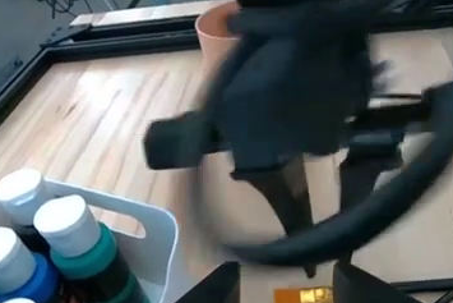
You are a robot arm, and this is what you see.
side shift to align with the orange-brown cup near column 217, row 41 (mm): left: 33
axial distance tip to the orange-brown cup near column 217, row 41 (mm): 203
Image up/down needed from the gripper's centerline for the orange-brown cup near column 217, row 41: up
